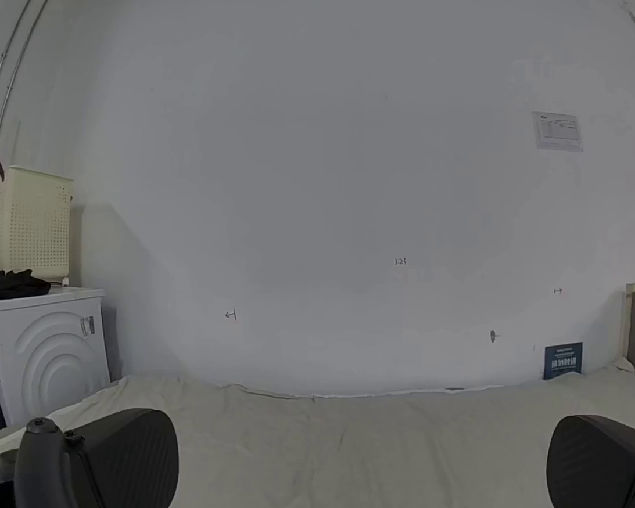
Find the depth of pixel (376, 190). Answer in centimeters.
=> about 115.2 centimeters
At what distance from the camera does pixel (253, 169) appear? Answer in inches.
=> about 49.0 inches
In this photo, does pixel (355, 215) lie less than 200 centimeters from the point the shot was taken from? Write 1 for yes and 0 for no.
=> 1
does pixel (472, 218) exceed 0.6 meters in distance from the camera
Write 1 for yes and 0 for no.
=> 1
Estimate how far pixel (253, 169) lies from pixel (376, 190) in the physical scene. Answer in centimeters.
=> about 47.7 centimeters
